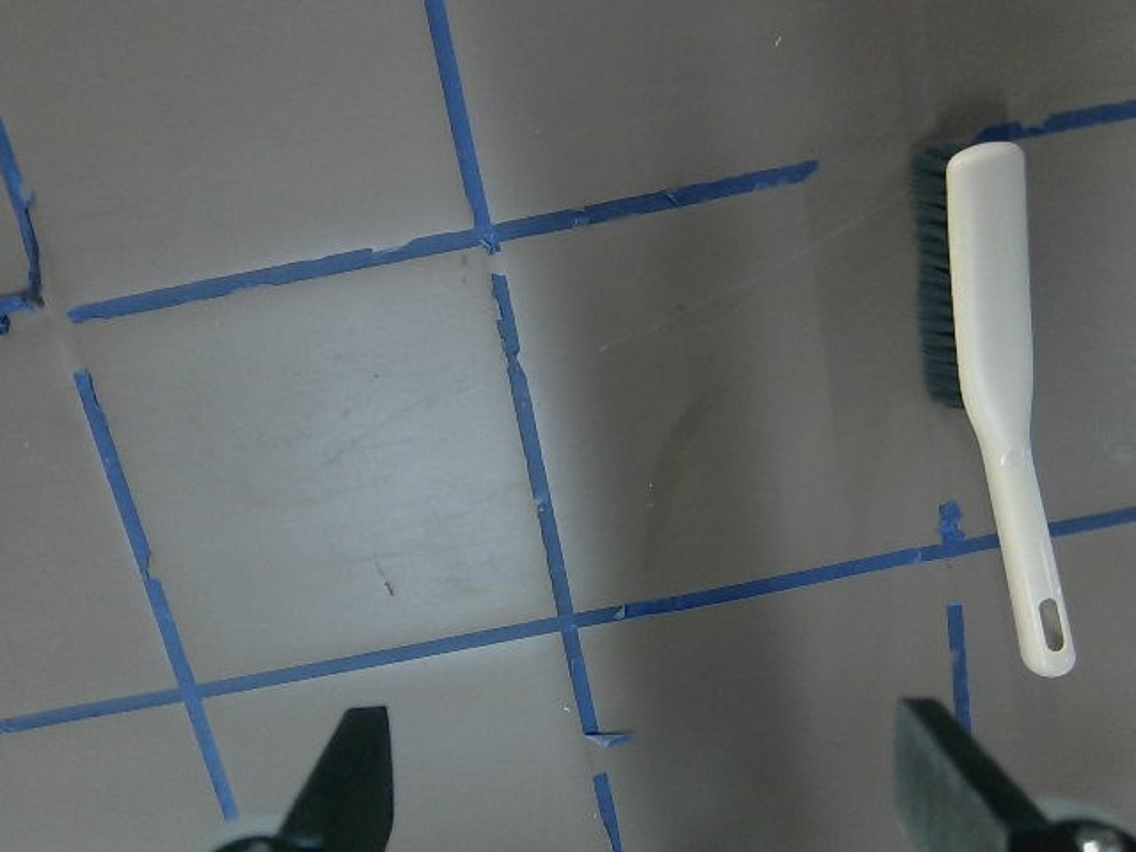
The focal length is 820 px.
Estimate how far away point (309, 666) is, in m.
0.518
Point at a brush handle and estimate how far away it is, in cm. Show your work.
Position in the image: (987, 238)
Edge pixels: (978, 146), (1033, 670)
Size in the image = sqrt((1033 - 978)**2 + (670 - 146)**2) = 527 px
Actual size ~ 28.0 cm
Depth = focal length * actual size / size in the image = 820 * 28.0 / 527 = 43.6 cm
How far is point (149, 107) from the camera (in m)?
0.432
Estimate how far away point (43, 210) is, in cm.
44.3
